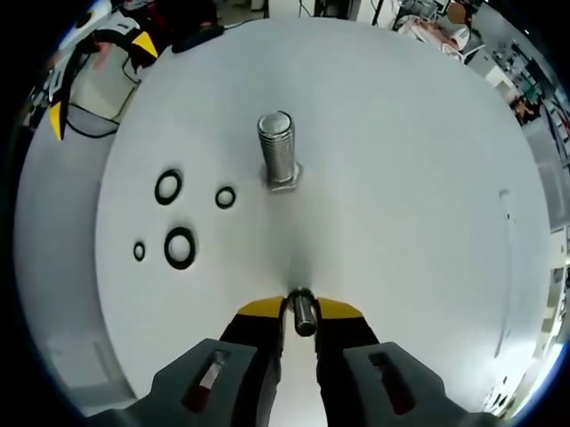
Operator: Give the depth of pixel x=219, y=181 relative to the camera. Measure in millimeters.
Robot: 150 millimeters
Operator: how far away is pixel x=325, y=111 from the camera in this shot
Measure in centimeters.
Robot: 16.7 centimeters
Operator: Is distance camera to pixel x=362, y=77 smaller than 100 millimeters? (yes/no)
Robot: No
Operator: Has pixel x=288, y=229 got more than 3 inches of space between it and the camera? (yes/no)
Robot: Yes
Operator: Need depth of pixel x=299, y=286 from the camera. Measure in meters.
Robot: 0.133 meters
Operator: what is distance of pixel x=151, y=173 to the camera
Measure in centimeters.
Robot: 15.2 centimeters
